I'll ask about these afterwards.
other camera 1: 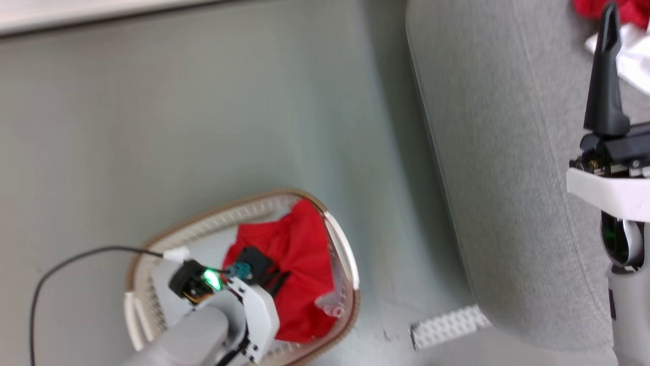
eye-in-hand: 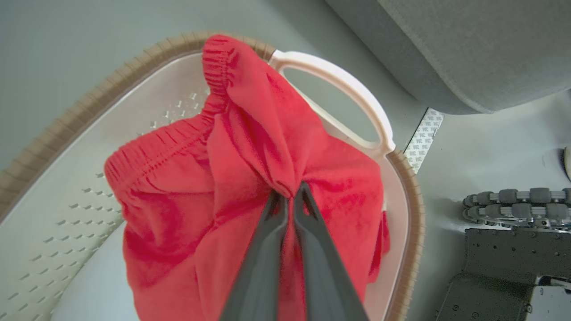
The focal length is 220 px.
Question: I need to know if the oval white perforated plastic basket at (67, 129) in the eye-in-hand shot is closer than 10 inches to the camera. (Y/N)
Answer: Y

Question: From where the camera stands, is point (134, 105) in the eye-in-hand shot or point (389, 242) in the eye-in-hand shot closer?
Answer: point (134, 105) in the eye-in-hand shot

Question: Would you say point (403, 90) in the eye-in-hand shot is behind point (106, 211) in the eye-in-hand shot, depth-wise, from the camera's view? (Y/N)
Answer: Y

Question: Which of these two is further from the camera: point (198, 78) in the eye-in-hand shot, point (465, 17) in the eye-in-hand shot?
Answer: point (465, 17) in the eye-in-hand shot

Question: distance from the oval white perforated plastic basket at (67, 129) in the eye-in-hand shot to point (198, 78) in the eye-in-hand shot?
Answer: 3 inches

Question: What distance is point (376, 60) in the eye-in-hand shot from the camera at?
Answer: 15 inches

